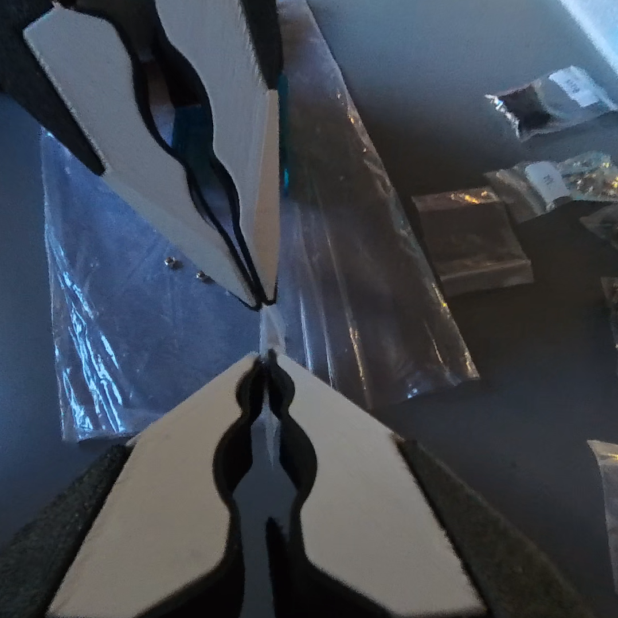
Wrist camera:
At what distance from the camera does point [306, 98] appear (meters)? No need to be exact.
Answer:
0.29 m.
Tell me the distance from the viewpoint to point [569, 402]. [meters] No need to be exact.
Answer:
0.19 m.
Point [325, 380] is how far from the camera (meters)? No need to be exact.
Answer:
0.19 m.
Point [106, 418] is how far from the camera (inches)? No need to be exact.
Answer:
7 in.
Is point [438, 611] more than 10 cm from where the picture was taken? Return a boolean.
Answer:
False
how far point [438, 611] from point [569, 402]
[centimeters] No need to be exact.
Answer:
15 cm.
